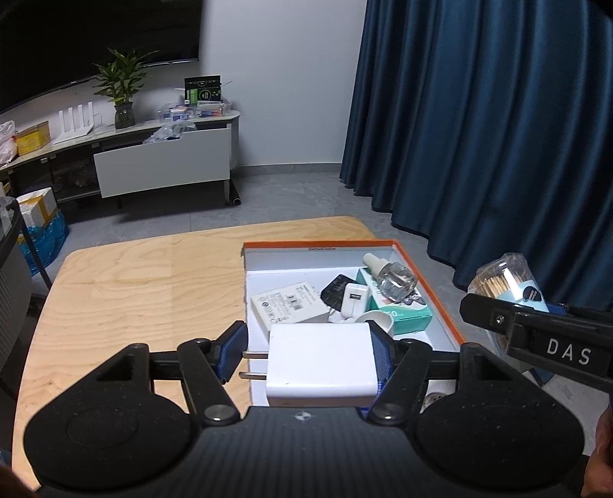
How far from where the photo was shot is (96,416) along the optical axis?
4.8cm

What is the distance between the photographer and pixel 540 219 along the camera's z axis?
27.19 inches

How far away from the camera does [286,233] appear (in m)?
0.49

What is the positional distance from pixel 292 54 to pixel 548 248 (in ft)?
4.99

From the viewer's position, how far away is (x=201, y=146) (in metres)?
1.03

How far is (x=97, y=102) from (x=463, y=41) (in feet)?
5.68

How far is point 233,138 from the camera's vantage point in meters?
1.16

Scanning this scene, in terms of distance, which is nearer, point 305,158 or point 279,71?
point 279,71

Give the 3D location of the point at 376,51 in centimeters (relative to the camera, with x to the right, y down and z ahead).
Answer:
(36.9, -111.7, 116.7)

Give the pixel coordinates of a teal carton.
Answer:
(398,310)

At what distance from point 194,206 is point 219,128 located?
1.349 feet

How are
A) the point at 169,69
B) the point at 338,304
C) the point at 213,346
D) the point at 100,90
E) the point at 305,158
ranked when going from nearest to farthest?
the point at 213,346 < the point at 338,304 < the point at 100,90 < the point at 169,69 < the point at 305,158

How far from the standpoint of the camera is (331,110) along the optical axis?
5.116 ft

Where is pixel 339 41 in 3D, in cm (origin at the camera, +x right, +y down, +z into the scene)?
(19.1, -127.6, 126.8)

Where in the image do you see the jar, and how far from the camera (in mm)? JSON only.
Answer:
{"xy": [505, 279], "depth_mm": 142}

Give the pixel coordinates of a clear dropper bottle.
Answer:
(390,277)

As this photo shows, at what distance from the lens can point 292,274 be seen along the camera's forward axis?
400mm

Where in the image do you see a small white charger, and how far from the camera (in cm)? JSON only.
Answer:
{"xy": [354, 299], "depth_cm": 30.9}

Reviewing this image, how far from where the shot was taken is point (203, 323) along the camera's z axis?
1.040 ft

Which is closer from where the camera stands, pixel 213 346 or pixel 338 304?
pixel 213 346

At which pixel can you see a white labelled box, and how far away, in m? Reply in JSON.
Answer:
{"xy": [289, 306], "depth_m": 0.315}

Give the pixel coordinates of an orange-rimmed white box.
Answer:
(428,283)

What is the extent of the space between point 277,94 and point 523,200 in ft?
4.39
